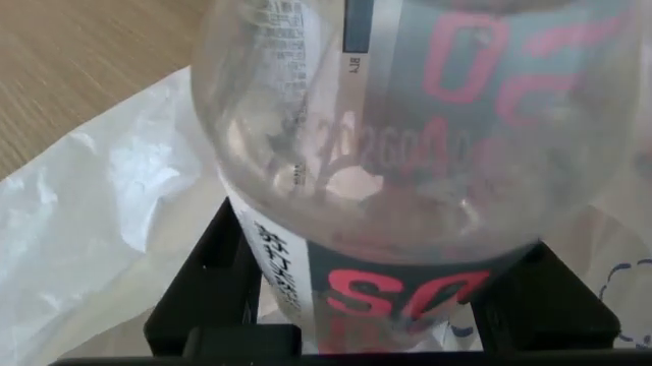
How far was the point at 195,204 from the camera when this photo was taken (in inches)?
7.76

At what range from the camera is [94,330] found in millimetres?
162
